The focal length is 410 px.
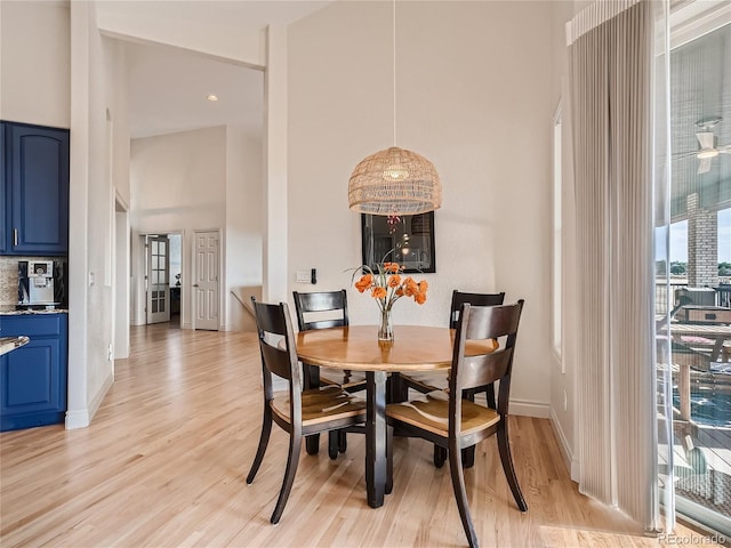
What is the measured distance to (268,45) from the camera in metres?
4.04

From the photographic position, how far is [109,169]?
4570 millimetres

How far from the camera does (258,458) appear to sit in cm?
220

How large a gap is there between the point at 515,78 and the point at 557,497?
3.04 metres

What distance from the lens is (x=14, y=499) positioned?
2072mm

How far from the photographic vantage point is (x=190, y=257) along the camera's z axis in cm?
855

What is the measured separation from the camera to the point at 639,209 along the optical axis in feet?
5.80

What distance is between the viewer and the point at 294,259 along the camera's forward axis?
13.4 ft

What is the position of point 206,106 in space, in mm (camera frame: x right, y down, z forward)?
(-2822, -2964, 7230)

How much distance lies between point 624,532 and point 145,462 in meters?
2.55

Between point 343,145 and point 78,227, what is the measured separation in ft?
7.55

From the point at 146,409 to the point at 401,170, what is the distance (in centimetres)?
288

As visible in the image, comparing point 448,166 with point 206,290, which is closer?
point 448,166

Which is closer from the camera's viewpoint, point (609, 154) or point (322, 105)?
point (609, 154)

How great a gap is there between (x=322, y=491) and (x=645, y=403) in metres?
1.59

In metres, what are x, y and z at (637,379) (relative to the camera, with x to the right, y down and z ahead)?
(1.19, 0.46, 1.78)

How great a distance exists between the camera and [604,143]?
1.93 meters

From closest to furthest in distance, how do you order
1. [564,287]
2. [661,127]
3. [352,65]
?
[661,127] → [564,287] → [352,65]

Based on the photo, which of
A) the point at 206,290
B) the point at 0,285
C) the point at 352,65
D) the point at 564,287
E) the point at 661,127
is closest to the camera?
the point at 661,127

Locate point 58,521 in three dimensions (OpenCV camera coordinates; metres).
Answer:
(-1.42, 1.14, 1.89)

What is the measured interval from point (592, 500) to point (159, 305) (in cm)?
932

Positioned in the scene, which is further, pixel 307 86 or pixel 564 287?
pixel 307 86

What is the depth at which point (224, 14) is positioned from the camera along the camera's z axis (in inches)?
149
